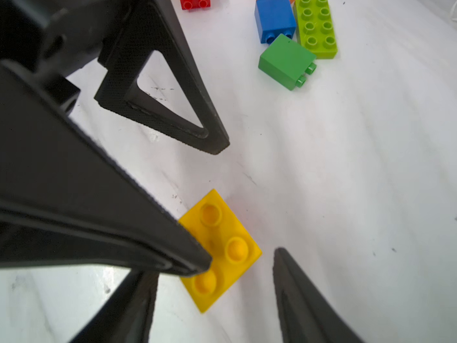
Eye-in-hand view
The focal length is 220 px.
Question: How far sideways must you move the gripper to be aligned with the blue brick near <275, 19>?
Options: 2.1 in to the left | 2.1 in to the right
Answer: 2.1 in to the right

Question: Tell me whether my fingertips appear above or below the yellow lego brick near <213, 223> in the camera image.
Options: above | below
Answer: below

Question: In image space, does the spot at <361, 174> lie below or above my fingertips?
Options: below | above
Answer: above

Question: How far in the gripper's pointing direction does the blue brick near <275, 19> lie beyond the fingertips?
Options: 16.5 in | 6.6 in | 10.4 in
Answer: 6.6 in

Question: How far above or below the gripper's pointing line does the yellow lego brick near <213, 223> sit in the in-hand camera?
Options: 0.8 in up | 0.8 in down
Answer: 0.8 in up

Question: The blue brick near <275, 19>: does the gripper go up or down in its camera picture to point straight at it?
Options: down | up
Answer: up

